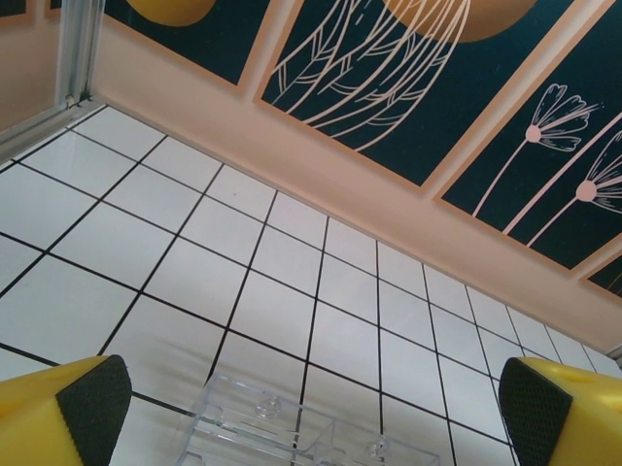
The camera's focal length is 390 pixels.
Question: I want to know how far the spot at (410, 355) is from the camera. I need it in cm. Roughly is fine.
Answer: 53 centimetres

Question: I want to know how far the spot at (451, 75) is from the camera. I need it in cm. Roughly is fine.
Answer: 55 centimetres

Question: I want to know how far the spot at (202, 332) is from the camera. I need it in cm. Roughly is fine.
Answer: 40 centimetres

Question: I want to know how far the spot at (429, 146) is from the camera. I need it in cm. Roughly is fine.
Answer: 62 centimetres

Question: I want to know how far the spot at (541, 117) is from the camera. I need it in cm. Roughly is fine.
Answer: 57 centimetres

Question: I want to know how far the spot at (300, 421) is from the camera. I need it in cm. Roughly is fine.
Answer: 38 centimetres

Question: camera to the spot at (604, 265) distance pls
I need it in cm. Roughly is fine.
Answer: 72 centimetres

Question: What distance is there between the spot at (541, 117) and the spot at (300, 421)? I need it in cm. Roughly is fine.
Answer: 54 centimetres

